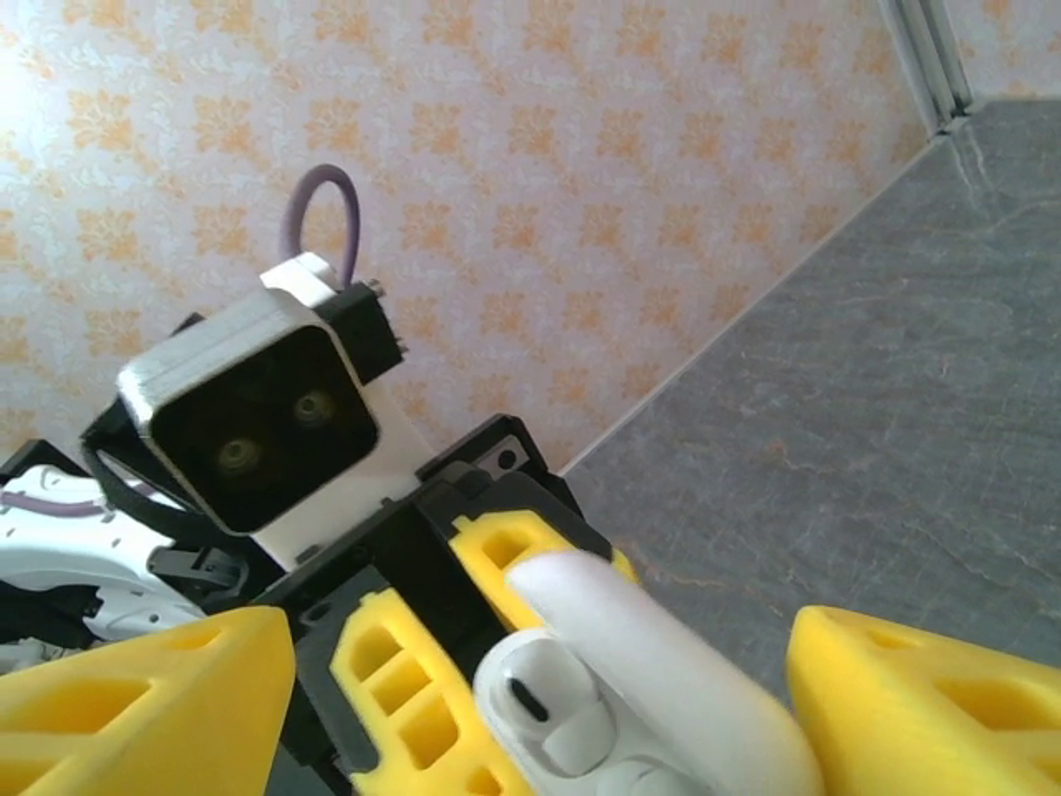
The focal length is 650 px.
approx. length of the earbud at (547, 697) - 0.02m
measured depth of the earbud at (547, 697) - 0.10m
